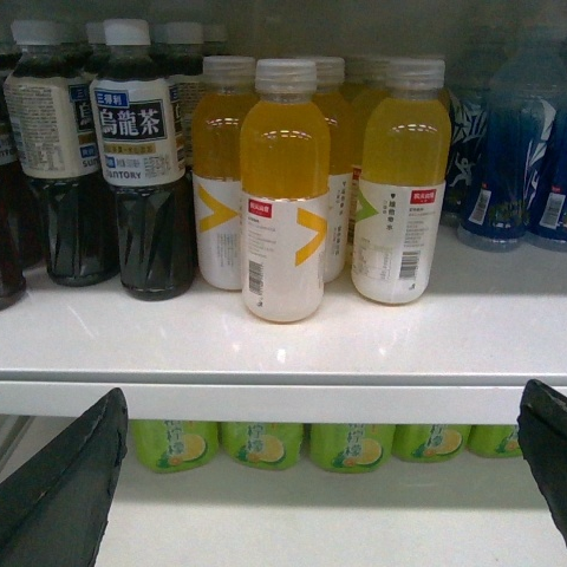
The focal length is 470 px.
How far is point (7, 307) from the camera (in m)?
0.39
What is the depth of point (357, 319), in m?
0.39
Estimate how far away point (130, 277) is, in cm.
39.7
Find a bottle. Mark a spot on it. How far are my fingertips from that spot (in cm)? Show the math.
Where the fingertips would meet: at (319, 400), depth ~ 10.1 cm
Bottle: at (401, 195), depth ~ 35.2 cm
Ahead = object depth - fingertip depth = 35.2 - 10.1 = 25.1 cm
Right of the fingertips ~ 8.3 cm
Down from the fingertips ~ -9.6 cm
Straight-line distance = sqrt(ahead**2 + right**2 + down**2) = sqrt(25.1**2 + 8.3**2 + (-9.6)**2) = 28.1 cm
